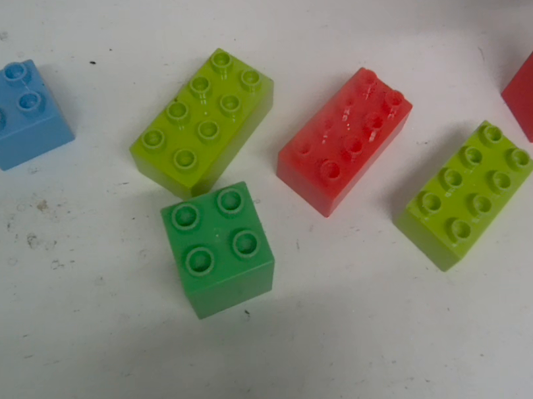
If you crop this photo a little at a time from the bottom edge, which of the loose green square brick at (x=219, y=251) or the blue square brick at (x=12, y=112) gets cut off first?
Answer:
the loose green square brick
Rotate the picture 90 degrees anticlockwise: which edge, top or bottom, is the blue square brick at (x=12, y=112) now closer to?
Answer:
bottom
If you cut the photo vertically between the loose green square brick at (x=219, y=251) and the blue square brick at (x=12, y=112), would the blue square brick at (x=12, y=112) be on the right-hand piece?
Answer:
no
After releasing the lime oblong brick at (x=464, y=195), which way in the camera image should the wrist move to get to the red oblong brick at (x=344, y=140), right or left?
Answer:
left
Which side of the lime oblong brick at (x=464, y=195), left or right from the camera's view, can a gripper come in from sideways with no risk of bumping the loose green square brick at (x=219, y=251)?
Answer:
right
Reading the photo row by row from the bottom, which of the blue square brick at (x=12, y=112) or the lime oblong brick at (x=464, y=195) would you reach first?
Answer:
the lime oblong brick
